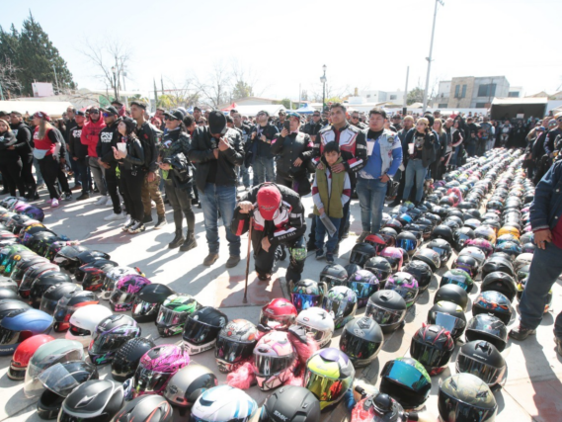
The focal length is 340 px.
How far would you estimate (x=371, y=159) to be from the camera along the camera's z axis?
246 inches

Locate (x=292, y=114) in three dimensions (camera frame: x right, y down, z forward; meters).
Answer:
(0.29, -2.40, 8.68)

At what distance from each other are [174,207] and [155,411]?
16.0 ft

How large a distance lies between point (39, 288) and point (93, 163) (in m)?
5.66

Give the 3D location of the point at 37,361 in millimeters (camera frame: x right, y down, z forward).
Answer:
(-2294, 1413, 3142)

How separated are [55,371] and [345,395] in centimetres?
259

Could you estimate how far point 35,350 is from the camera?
3.38 m

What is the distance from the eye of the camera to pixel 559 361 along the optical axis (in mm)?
3808

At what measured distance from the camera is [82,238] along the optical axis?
746cm

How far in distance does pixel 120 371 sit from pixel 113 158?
539cm

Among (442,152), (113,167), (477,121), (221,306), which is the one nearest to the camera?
(221,306)

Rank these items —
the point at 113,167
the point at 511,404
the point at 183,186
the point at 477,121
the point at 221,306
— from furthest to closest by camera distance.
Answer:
the point at 477,121
the point at 113,167
the point at 183,186
the point at 221,306
the point at 511,404

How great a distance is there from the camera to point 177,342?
4.02 metres

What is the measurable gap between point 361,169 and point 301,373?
392 centimetres

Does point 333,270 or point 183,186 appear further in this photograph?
point 183,186

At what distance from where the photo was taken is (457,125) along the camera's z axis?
16.3 meters

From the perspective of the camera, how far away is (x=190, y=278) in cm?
567

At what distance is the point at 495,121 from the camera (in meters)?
28.6

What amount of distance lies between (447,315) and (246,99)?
63.2 m

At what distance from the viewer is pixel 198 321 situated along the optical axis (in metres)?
3.70

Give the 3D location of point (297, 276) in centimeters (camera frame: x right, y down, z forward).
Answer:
(25, 99, 518)

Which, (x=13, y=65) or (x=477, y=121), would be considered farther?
(x=13, y=65)

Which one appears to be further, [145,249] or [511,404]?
[145,249]
